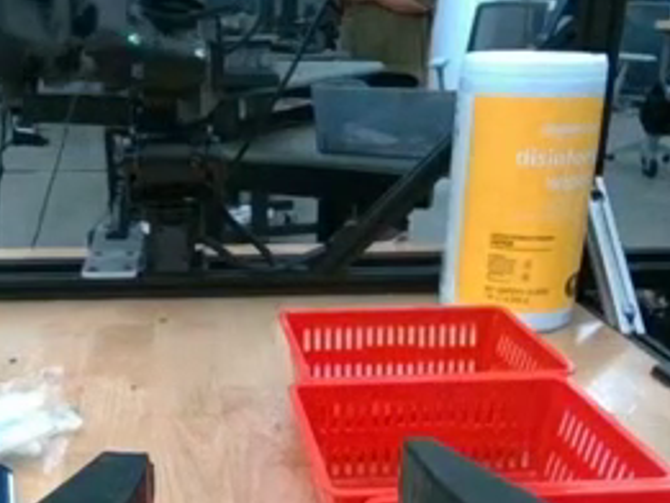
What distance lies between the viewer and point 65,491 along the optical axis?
8.2 cm

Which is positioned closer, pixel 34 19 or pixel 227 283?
pixel 34 19

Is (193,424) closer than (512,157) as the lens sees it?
Yes

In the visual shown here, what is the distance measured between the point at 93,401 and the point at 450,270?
1.043 feet

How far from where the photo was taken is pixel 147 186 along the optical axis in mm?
731

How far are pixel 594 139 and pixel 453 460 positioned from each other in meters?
0.602

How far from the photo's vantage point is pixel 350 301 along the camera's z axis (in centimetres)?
73.2

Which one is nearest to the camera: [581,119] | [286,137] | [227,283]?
[581,119]

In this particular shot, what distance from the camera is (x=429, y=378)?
0.457 m

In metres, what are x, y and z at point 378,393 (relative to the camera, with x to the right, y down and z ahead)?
(0.022, 0.077, 0.454)

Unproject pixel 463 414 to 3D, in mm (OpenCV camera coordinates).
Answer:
(68, 90, 467)

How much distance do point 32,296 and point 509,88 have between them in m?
0.424

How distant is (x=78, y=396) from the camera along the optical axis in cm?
52.8

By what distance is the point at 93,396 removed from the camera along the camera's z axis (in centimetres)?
52.9

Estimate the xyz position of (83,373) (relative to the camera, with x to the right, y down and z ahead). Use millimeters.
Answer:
(-177, 86, 564)

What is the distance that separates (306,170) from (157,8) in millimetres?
444

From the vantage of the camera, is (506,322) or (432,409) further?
(506,322)

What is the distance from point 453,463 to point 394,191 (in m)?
0.670

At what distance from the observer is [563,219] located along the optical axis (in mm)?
669

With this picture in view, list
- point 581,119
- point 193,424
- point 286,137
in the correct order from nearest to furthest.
point 193,424 < point 581,119 < point 286,137

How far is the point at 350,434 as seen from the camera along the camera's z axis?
458 mm

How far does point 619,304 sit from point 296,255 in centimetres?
27.9

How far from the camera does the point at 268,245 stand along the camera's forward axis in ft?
2.731
